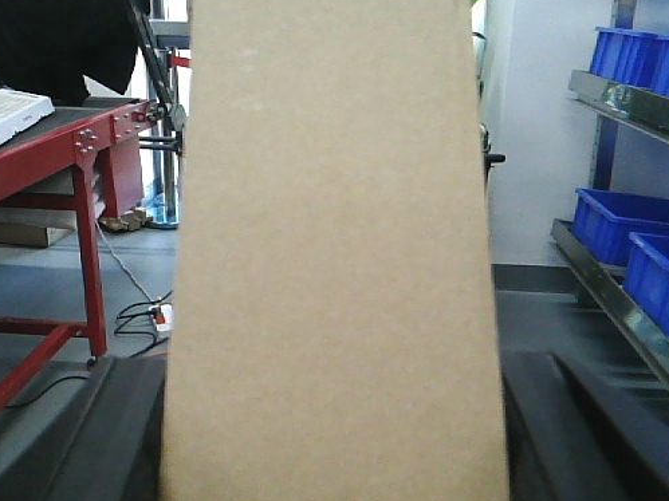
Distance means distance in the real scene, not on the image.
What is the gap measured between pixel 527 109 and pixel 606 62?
1.230 feet

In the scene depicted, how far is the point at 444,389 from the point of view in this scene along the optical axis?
8.6 cm

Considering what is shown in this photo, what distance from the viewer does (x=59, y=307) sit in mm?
2448

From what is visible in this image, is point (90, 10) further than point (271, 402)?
Yes

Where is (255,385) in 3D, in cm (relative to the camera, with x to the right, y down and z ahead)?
(-1.0, 1.7, 8.5)

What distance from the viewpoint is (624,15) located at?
200.8 cm

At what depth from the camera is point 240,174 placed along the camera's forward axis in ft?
0.30

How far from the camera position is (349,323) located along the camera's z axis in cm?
8.7

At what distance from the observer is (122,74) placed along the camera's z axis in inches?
84.83

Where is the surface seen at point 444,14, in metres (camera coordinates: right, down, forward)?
(0.016, -0.034, 0.095)

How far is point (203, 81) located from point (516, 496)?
6.8 cm

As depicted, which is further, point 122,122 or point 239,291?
point 122,122

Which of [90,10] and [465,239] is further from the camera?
[90,10]

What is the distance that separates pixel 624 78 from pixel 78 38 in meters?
1.63

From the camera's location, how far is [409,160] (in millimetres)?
91

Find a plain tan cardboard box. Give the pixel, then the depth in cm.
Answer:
(331, 184), 9.0 cm

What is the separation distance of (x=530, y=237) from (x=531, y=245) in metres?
0.03

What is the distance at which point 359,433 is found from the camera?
8.5 cm
